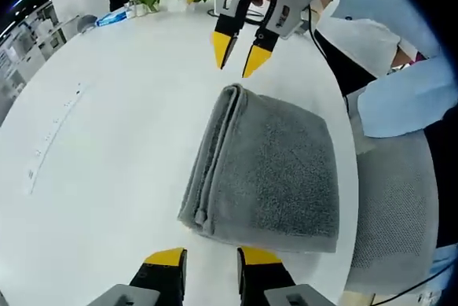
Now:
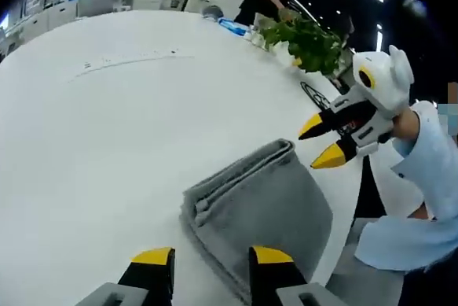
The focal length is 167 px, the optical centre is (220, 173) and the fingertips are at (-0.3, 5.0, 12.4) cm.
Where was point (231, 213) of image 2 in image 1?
[228, 199]
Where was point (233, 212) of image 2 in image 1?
[230, 197]
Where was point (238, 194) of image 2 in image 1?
[222, 179]
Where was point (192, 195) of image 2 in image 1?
[187, 216]
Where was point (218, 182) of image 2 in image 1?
[198, 183]
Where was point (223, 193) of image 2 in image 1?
[209, 190]
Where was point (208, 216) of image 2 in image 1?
[212, 221]
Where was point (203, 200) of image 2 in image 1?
[198, 211]
